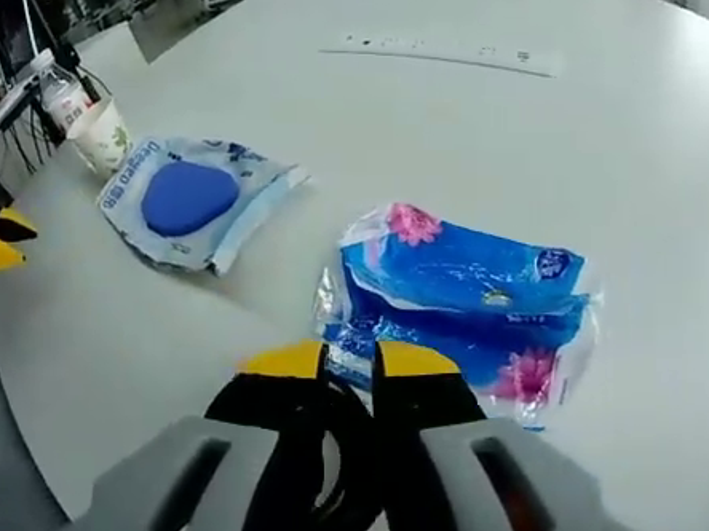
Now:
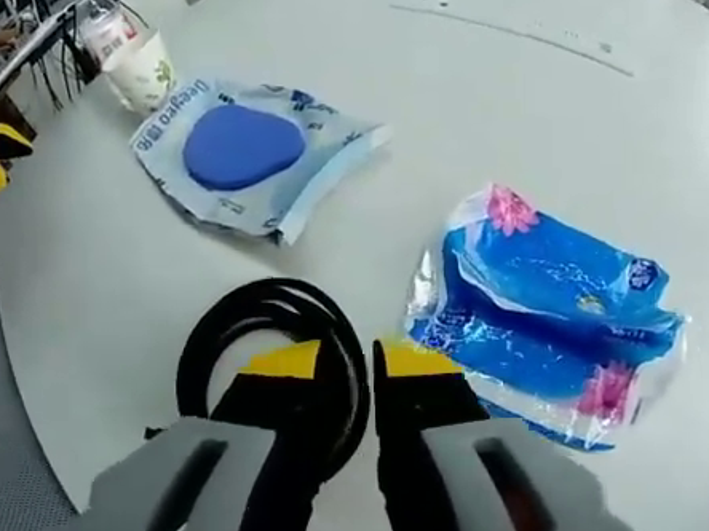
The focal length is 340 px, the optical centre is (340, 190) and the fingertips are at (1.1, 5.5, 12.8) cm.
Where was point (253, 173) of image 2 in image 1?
[197, 218]
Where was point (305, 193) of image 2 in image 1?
[232, 231]
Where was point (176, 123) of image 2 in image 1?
[134, 182]
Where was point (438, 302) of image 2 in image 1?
[343, 308]
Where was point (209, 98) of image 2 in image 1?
[161, 156]
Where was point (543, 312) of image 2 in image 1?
[438, 308]
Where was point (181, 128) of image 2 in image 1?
[138, 186]
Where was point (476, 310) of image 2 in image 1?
[383, 312]
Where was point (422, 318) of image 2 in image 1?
[333, 323]
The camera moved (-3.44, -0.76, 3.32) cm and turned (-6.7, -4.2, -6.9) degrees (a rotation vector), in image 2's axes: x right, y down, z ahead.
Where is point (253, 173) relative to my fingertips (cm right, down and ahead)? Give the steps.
Same point in image 1: (197, 218)
Lens distortion: too large to triangulate
Estimated depth: about 21.9 cm
Right of the camera: about -5.8 cm
Down from the camera: about -1.2 cm
Offset = (right, down, depth) - fingertips = (-5.8, -1.2, 21.9) - (1.1, 5.5, 12.8) = (-6.9, -6.7, 9.1) cm
If I closed now, would that point be between the fingertips? no
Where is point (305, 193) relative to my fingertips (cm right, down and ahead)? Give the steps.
Same point in image 1: (232, 231)
Lens distortion: too large to triangulate
Estimated depth: about 17.4 cm
Right of the camera = (x - centre x) * depth / focal length = (305 - 340) * 17.4 / 340 = -1.8 cm
Down from the camera = (y - centre y) * depth / focal length = (193 - 190) * 17.4 / 340 = 0.2 cm
Offset = (right, down, depth) - fingertips = (-1.8, 0.2, 17.4) - (1.1, 5.5, 12.8) = (-2.9, -5.3, 4.6) cm
If I closed now, would that point be between the fingertips? no
